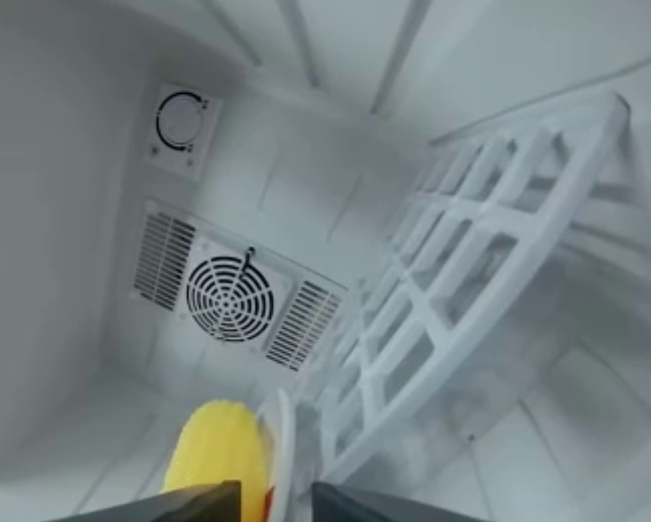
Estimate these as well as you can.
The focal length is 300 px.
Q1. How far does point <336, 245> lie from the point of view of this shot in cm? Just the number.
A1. 24.1

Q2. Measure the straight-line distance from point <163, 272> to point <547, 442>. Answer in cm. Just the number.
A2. 33.9

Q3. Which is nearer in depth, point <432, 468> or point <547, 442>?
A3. point <547, 442>

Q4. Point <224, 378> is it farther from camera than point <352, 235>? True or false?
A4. true

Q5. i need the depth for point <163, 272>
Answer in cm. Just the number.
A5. 25.2

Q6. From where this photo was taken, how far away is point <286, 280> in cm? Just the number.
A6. 24.7

